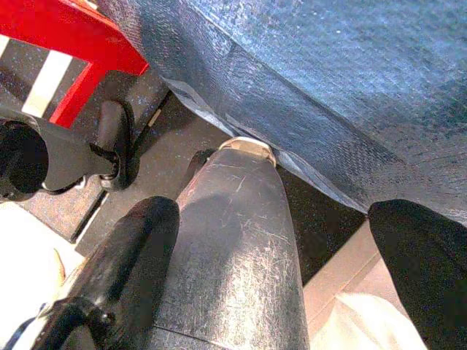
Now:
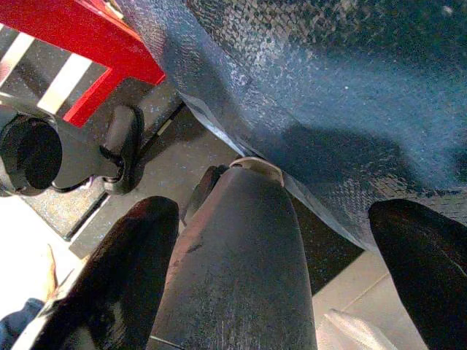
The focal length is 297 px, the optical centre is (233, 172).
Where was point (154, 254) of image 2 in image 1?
on the gripper
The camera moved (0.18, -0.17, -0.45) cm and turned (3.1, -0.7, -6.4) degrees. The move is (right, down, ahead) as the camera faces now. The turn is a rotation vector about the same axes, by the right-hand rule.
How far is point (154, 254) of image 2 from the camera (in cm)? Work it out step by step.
Match in image 1: it moves with the camera, so can't triangulate
Depth ≈ 7.8 cm
